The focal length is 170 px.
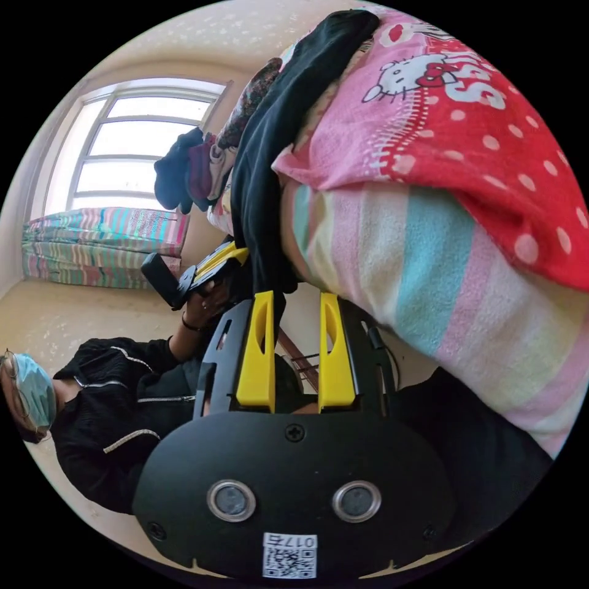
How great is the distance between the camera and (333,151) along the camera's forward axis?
9.0 cm

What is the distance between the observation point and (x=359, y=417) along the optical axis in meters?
0.046

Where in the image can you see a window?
[129, 153]

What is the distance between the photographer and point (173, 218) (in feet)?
3.724

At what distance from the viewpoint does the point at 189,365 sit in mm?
345

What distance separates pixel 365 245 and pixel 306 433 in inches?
3.73

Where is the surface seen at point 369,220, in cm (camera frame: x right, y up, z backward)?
(4.1, 4.4, -8.4)

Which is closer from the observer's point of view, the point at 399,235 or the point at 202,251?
the point at 399,235

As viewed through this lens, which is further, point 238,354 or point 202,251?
point 202,251

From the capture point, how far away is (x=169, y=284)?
0.921 feet

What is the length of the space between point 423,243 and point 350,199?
0.170ft

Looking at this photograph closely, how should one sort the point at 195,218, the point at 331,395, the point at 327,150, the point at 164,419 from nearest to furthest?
the point at 331,395, the point at 327,150, the point at 164,419, the point at 195,218

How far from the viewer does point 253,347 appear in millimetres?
78

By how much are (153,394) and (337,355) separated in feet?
1.318

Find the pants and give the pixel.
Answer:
[264, 184]

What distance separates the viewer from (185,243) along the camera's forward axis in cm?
125.8

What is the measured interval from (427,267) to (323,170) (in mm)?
97

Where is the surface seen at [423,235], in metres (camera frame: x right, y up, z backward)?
(0.058, 0.029, -0.061)

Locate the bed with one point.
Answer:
(417, 270)

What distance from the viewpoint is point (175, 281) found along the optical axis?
293 mm
